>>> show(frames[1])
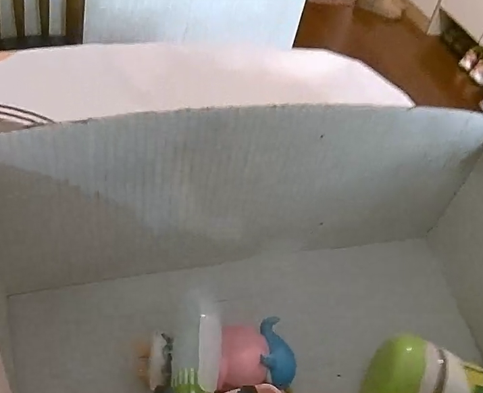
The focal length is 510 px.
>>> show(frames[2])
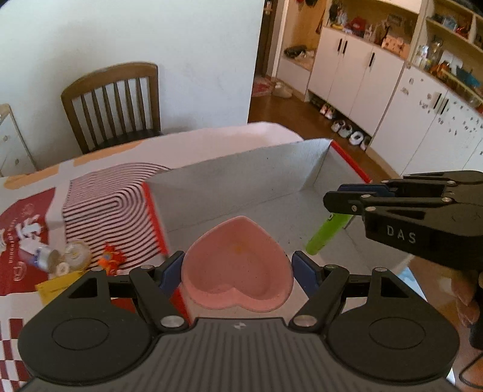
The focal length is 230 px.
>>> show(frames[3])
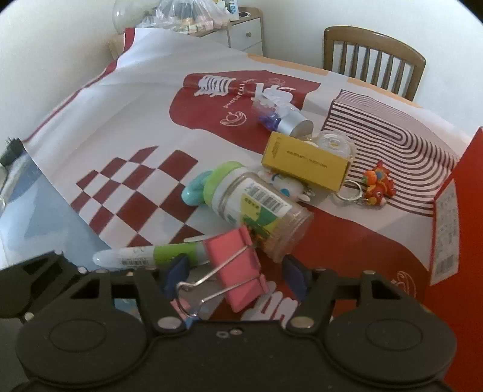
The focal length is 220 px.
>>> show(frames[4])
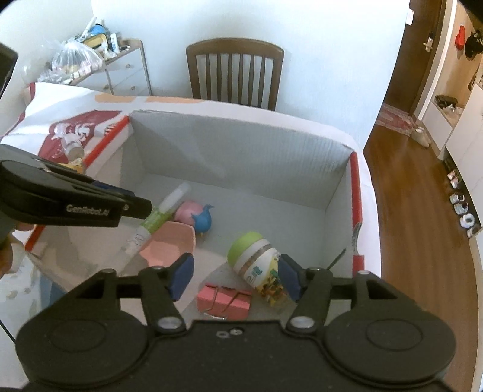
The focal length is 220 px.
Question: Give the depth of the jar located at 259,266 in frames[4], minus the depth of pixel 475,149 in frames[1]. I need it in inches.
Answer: -3.0

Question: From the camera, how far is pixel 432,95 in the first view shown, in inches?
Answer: 79.5

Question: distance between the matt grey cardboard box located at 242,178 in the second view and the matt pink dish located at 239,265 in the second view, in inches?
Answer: 7.3

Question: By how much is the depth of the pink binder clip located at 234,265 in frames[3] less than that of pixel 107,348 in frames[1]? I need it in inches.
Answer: 4.1

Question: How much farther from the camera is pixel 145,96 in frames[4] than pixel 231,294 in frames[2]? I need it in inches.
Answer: 39.5

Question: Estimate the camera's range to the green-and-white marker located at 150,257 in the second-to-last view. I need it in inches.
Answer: 6.5

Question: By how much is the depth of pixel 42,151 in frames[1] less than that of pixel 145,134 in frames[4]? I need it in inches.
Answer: 3.1

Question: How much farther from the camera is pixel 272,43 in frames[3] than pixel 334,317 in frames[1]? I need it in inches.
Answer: 24.0

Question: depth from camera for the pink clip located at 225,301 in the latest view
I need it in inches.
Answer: 7.8

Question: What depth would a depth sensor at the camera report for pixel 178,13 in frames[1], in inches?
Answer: 43.8

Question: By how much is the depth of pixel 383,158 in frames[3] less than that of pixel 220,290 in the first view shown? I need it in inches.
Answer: 2.4

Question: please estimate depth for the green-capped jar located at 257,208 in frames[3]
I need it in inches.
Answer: 6.0

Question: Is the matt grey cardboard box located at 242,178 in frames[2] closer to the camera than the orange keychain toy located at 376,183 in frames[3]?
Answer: No.

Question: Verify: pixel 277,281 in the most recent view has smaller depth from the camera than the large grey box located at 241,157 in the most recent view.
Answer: Yes.

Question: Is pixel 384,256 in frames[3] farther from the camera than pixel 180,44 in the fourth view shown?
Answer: No.

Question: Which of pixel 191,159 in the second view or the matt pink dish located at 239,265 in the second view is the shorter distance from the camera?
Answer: matt pink dish located at 239,265 in the second view

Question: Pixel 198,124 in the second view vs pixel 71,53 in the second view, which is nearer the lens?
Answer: pixel 71,53 in the second view

